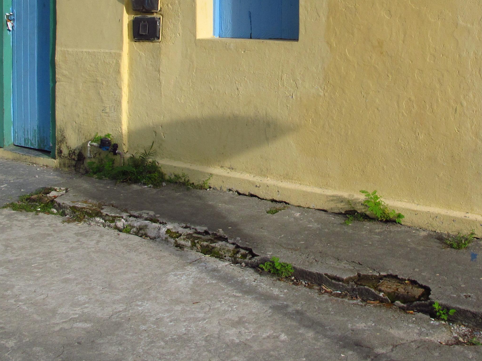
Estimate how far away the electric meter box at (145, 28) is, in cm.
566.0
